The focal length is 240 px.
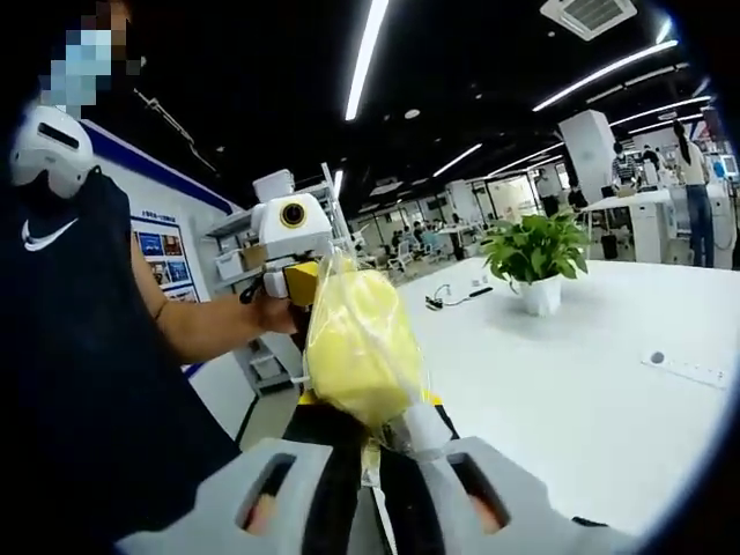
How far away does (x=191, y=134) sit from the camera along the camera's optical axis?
171.5 centimetres

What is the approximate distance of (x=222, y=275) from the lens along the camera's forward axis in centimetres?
211.7

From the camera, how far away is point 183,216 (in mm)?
1851

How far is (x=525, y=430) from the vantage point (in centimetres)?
29.3

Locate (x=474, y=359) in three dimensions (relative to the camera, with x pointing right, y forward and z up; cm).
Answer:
(27.9, 58.8, -23.3)

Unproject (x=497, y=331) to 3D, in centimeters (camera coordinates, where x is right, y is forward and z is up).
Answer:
(39.5, 67.4, -18.3)

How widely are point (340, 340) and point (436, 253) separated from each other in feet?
18.75

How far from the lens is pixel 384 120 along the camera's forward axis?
297.2cm

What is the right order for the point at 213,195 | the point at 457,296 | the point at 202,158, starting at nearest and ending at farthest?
the point at 457,296
the point at 202,158
the point at 213,195

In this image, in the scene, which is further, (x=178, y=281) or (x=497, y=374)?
(x=178, y=281)

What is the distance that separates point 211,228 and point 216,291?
66.2cm

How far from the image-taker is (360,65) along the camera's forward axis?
1.51 meters

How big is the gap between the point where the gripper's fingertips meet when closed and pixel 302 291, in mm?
75

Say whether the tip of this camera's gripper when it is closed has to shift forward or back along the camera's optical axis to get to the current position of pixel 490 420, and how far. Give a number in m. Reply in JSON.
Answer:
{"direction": "forward", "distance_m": 0.234}

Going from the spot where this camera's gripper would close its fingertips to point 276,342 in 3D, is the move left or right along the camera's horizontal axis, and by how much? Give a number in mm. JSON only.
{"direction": "left", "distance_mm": 566}

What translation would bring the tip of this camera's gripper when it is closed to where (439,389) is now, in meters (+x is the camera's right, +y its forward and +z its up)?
(0.155, 0.400, -0.227)

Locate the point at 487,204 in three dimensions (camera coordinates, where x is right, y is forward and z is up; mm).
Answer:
(2669, 5014, 1587)

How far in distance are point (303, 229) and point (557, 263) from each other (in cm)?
65.9

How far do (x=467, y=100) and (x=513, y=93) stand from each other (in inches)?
31.92

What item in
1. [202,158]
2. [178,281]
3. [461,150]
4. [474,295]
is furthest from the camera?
[461,150]

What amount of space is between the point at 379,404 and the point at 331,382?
17mm

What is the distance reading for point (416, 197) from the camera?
570.4 centimetres

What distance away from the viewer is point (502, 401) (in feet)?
1.29

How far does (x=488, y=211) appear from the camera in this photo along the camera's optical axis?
5.01 m

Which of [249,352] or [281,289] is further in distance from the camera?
[249,352]

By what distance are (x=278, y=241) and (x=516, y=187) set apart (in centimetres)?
581.1

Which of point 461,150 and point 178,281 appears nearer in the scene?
point 178,281
